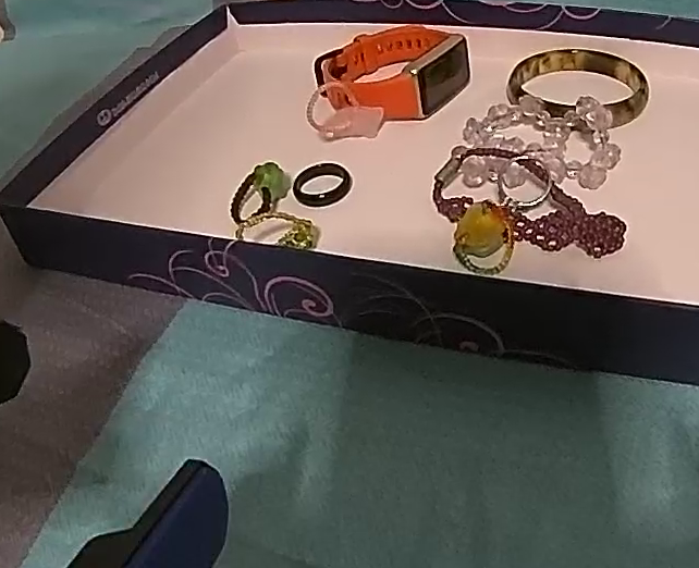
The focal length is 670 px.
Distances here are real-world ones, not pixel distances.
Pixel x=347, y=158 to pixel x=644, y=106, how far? 12.7 cm.
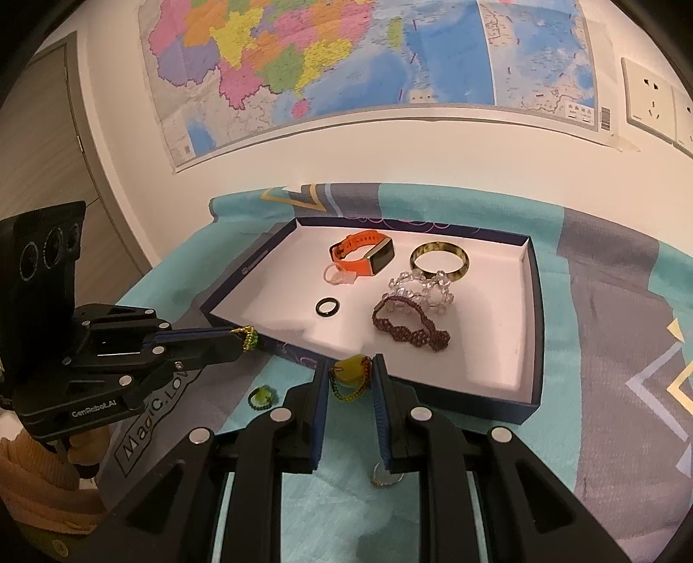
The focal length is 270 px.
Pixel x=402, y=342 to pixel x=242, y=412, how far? 13.9 cm.
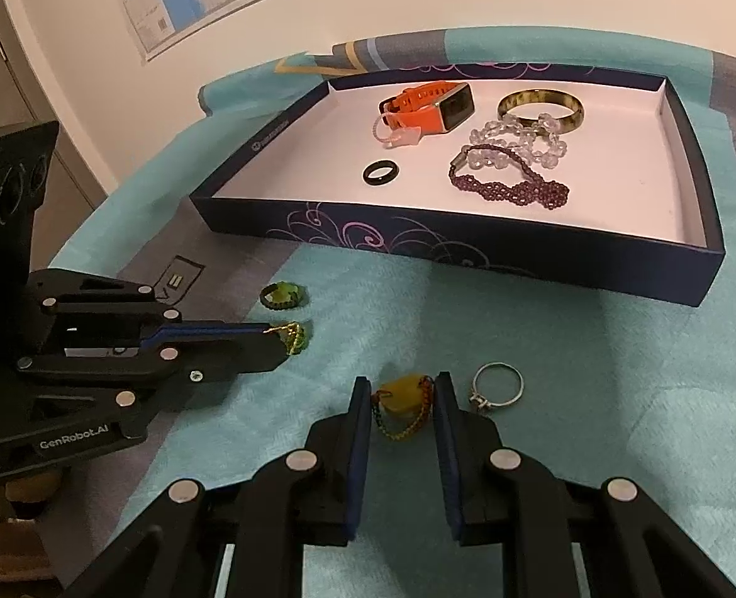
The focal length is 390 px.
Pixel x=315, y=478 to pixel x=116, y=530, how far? 14.3 cm.
